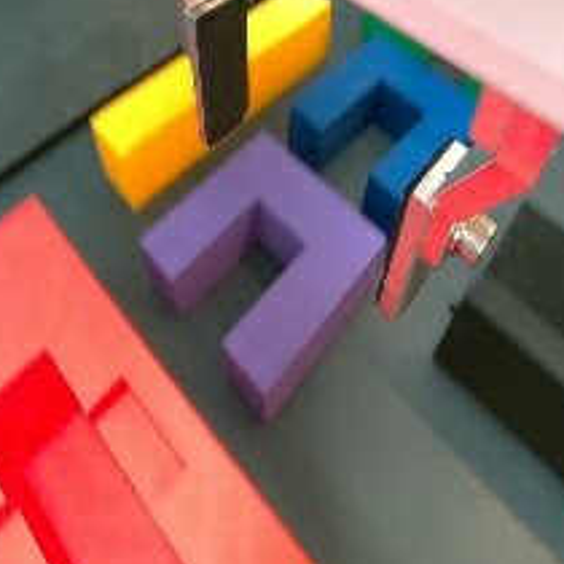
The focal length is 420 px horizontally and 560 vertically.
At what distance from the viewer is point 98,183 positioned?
0.292 meters

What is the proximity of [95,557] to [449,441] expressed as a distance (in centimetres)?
17.6

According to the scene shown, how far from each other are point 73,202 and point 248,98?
177 millimetres

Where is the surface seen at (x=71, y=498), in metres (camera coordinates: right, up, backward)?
(-0.098, -0.075, -0.192)

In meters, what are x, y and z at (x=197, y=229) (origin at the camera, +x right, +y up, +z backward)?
(-0.048, 0.022, -0.238)

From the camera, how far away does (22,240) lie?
0.655 ft

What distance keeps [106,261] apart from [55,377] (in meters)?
0.087

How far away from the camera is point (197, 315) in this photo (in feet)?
0.813

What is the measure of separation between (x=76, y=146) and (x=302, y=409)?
22.3cm

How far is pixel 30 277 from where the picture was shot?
0.190 meters

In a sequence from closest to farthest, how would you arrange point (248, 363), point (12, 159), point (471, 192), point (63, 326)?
point (471, 192) → point (63, 326) → point (248, 363) → point (12, 159)

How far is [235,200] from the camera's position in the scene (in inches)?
9.80

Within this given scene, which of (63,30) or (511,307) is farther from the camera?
(63,30)

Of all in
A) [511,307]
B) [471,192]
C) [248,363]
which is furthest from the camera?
[511,307]

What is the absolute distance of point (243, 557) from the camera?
14.4cm

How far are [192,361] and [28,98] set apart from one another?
0.192 meters

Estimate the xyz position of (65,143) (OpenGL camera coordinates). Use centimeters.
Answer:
(-16.1, 7.7, -30.9)

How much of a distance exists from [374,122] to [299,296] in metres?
0.160

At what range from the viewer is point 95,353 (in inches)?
6.89

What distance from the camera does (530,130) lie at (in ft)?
0.256

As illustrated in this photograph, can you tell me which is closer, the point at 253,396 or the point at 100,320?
the point at 100,320

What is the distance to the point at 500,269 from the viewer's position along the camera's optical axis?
0.841ft

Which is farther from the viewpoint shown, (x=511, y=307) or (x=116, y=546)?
(x=511, y=307)
